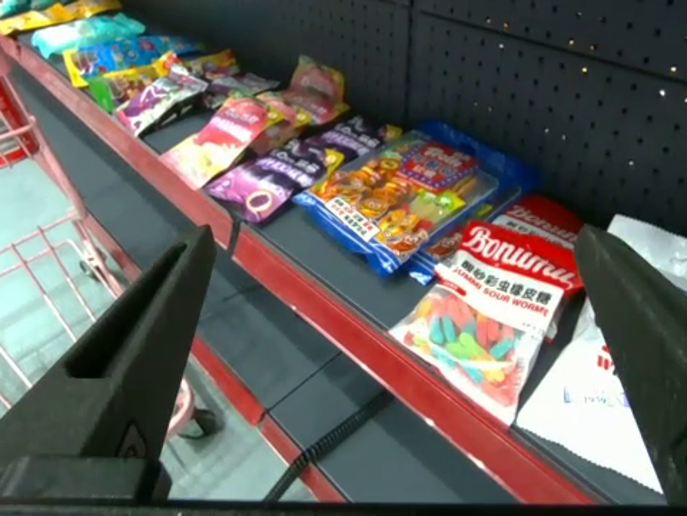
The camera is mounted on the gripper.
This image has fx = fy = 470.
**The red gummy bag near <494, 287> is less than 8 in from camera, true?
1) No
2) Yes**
1

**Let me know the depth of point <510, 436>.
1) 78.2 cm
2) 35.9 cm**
2

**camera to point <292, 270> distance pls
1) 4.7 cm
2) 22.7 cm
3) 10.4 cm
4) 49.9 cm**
4

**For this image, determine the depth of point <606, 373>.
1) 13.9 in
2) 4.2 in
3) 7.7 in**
1

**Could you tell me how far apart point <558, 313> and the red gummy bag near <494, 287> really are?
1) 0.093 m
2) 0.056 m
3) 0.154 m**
2

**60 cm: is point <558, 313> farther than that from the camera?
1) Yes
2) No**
2

